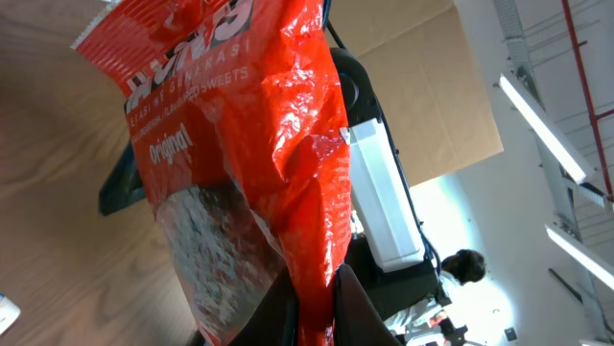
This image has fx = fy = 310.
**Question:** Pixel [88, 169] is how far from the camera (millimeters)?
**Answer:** about 539 millimeters

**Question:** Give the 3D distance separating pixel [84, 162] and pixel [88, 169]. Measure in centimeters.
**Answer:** about 1.3 centimeters

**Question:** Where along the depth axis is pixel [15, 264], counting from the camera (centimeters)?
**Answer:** about 38.9 centimeters

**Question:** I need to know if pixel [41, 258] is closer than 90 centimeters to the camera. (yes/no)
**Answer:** yes

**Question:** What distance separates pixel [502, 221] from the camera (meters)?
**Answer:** about 3.625 meters

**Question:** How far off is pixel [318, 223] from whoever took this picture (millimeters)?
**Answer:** about 77 millimeters

